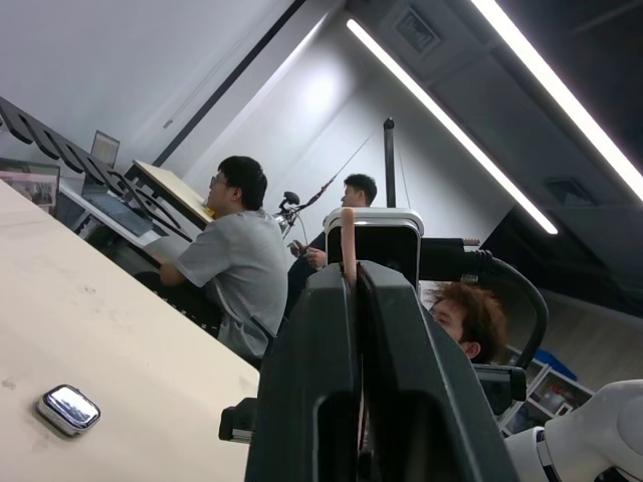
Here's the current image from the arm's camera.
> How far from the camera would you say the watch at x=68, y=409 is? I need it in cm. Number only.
26.5
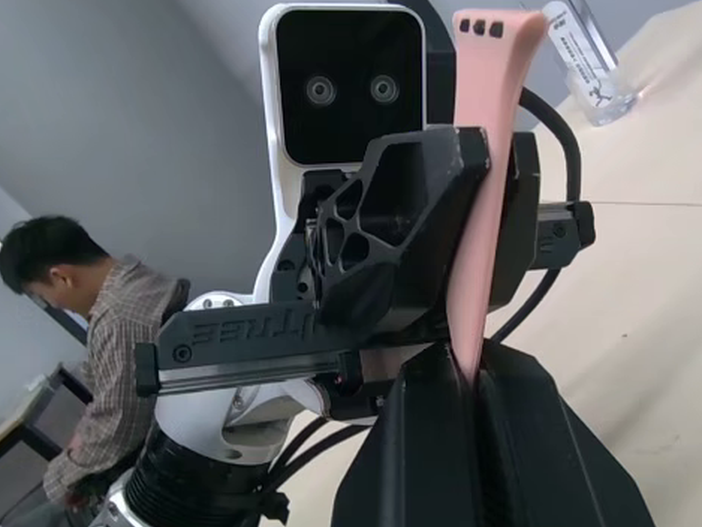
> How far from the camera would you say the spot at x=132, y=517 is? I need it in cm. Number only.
26.5
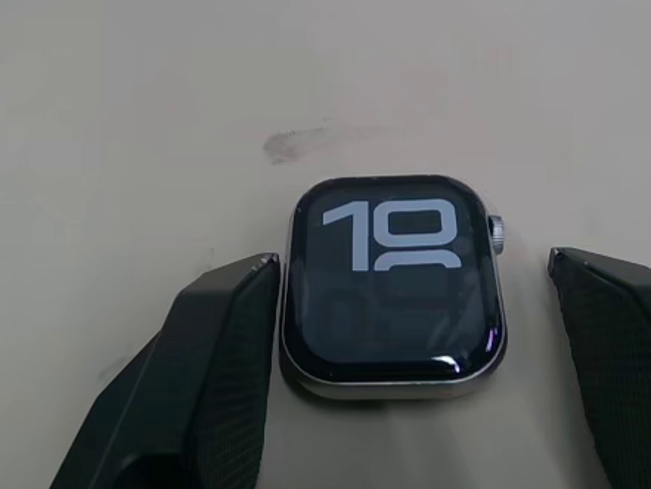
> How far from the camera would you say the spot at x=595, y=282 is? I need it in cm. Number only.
8.7
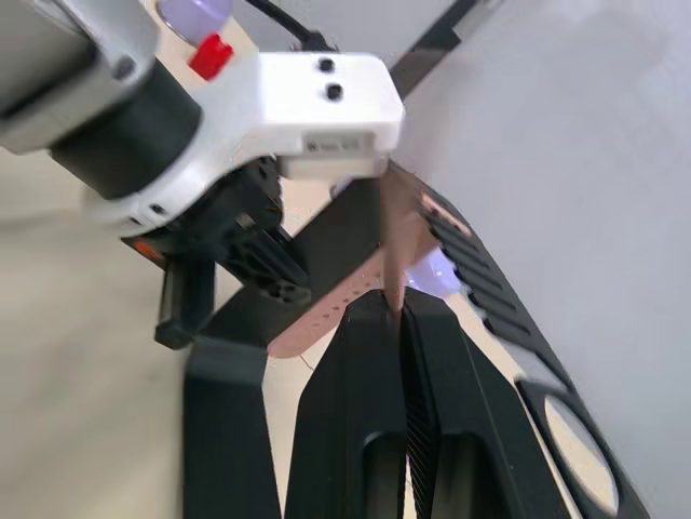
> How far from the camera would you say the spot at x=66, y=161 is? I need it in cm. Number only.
13.7
